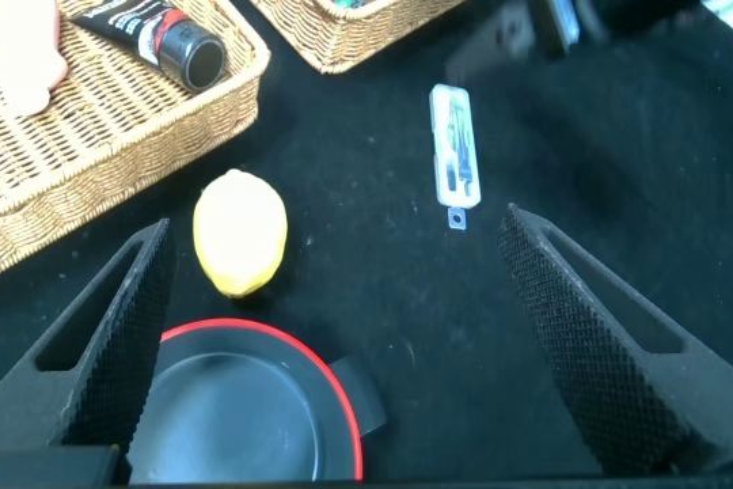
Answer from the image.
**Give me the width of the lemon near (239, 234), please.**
2.4 inches

